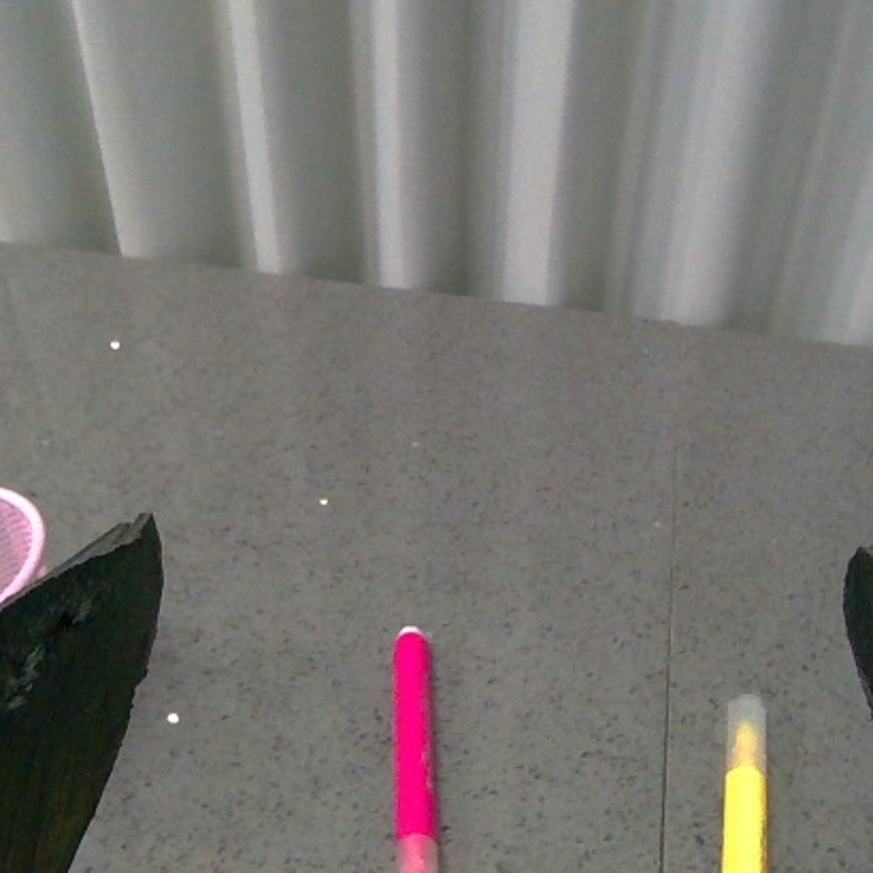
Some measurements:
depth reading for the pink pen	325 mm.
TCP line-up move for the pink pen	16 mm left, 231 mm down.
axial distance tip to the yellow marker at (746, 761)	137 mm.
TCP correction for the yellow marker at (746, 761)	115 mm right, 231 mm down.
